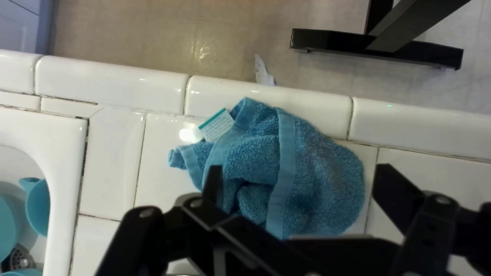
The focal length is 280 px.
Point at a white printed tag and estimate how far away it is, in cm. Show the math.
Pixel: (219, 124)
Opposite edges: (203, 136), (230, 115)
Apparent size = √((230 - 203)² + (136 - 115)²) = 34 px
True size ≈ 3.2 cm
Distance = focal length × true size / apparent size = 280 × 3.2 / 34 = 26.4 cm
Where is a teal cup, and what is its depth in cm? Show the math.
Pixel: (35, 185)
Opposite edges: (32, 177), (44, 236)
Apparent size = √((44 - 32)² + (236 - 177)²) = 60 px
True size ≈ 9.4 cm
Distance = focal length × true size / apparent size = 280 × 9.4 / 60 = 43.9 cm
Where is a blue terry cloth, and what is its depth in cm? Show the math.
Pixel: (294, 185)
Opposite edges: (216, 141), (359, 212)
Apparent size = √((359 - 216)² + (212 - 141)²) = 160 px
True size ≈ 13.0 cm
Distance = focal length × true size / apparent size = 280 × 13.0 / 160 = 22.8 cm
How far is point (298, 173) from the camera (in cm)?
22.0
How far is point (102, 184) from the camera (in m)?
0.281
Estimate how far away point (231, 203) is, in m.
0.228
